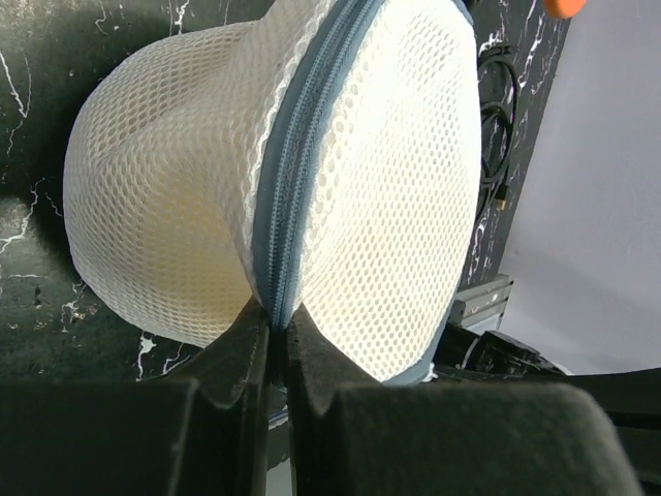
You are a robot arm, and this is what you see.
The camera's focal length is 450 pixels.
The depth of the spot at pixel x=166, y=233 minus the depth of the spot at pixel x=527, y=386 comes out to 10.5 cm.
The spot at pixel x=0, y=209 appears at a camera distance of 17.2 cm.
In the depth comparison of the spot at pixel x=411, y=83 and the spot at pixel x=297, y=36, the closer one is the spot at pixel x=297, y=36.
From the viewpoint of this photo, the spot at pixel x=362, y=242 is 18.7 cm away.
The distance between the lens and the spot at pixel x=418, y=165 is 19.8 cm.
